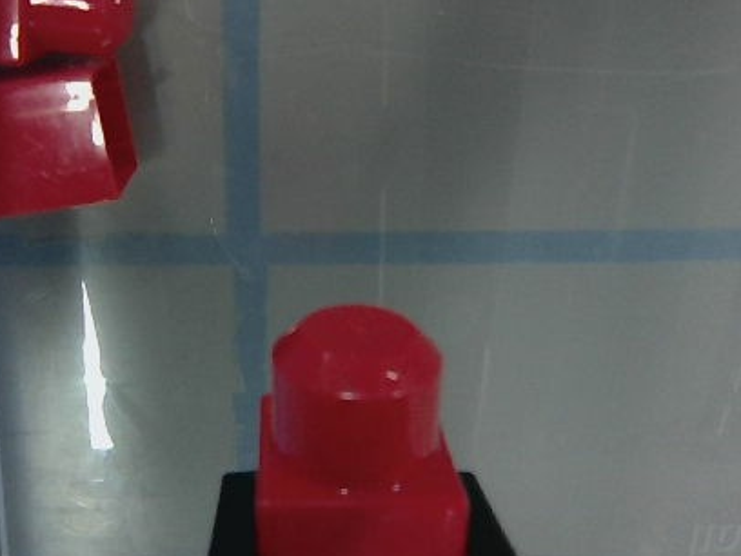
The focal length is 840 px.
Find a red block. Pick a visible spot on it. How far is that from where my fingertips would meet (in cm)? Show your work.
Where the fingertips would meet: at (348, 523), depth ~ 16.0 cm
Red block: at (364, 509), depth ~ 12.3 cm
Ahead = object depth - fingertip depth = 12.3 - 16.0 = -3.7 cm
Right of the fingertips ~ -0.1 cm
Down from the fingertips ~ -1.6 cm
Distance = sqrt(ahead**2 + right**2 + down**2) = sqrt((-3.7)**2 + (-0.1)**2 + (-1.6)**2) = 4.0 cm
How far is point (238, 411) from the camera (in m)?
0.254
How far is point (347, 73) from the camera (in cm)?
22.7
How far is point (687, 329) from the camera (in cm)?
25.5
